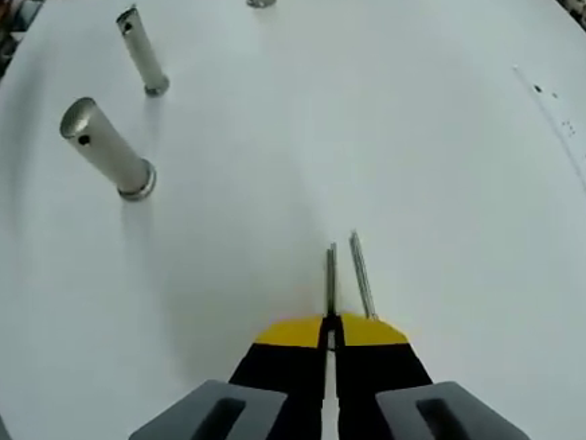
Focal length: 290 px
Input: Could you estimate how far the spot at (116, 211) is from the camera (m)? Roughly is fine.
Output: 0.14
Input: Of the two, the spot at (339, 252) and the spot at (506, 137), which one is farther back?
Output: spot at (506, 137)
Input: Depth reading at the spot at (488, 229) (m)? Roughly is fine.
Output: 0.14
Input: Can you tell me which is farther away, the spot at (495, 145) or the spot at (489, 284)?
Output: spot at (495, 145)
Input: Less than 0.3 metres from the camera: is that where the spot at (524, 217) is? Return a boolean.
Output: True
